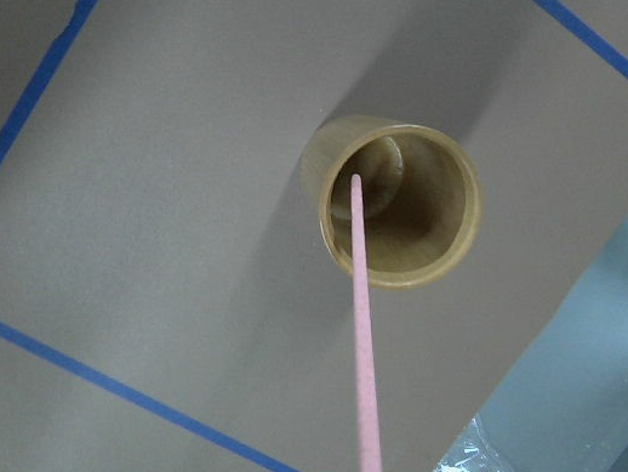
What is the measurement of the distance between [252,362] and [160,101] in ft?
0.651

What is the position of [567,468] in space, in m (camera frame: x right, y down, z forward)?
(0.691, 0.633, 1.533)

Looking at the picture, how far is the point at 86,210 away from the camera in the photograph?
0.381 metres

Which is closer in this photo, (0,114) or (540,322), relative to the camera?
(0,114)

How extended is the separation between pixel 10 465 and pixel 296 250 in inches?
10.35

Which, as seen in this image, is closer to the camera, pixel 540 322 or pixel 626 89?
pixel 626 89

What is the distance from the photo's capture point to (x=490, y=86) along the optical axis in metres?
0.387

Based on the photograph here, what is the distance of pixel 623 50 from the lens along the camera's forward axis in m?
0.390

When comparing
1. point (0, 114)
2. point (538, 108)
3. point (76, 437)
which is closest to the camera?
point (0, 114)

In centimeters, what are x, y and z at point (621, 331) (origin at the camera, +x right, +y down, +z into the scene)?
(80.0, 24.9, 145.1)

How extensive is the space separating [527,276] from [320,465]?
0.220m

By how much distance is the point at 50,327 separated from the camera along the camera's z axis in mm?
399

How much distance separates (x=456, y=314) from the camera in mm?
431

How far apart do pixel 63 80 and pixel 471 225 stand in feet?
0.881

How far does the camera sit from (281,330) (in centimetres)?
41.9

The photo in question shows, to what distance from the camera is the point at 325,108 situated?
14.95 inches

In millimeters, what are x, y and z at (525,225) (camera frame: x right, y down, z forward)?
(159, -8, 417)

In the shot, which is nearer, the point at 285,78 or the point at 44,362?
the point at 285,78

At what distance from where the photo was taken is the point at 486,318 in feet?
1.425

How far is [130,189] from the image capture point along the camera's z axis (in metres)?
0.381

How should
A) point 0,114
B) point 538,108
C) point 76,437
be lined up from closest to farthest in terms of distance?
point 0,114 → point 538,108 → point 76,437

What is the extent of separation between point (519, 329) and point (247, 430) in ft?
0.737

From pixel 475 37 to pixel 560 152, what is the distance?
0.349ft
